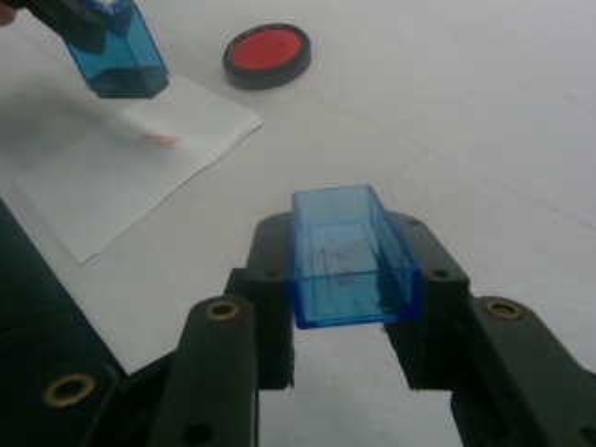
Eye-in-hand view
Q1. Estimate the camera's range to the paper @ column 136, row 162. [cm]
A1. 27.9 centimeters.

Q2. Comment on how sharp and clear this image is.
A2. The image is somewhat soft and hazy, with low contrast and muted colours.

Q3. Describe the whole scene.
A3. A black gripper holds a translucent blue, box-shaped piece over a pale surface. Beyond it are a white sheet with a small red mark and a round black-rimmed pad with a red centre. Another translucent blue object is held by a dark gripper at the top left.

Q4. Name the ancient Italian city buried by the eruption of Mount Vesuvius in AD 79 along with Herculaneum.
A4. Pompeii

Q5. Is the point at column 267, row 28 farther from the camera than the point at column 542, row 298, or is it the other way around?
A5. The point at column 267, row 28.

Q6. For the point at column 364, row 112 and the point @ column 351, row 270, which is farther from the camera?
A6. The point at column 364, row 112.

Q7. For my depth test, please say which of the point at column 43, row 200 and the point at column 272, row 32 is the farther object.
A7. The point at column 272, row 32.

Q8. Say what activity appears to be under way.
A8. It looks like two grippers are handling a stamp and its cover to make red marks on paper.

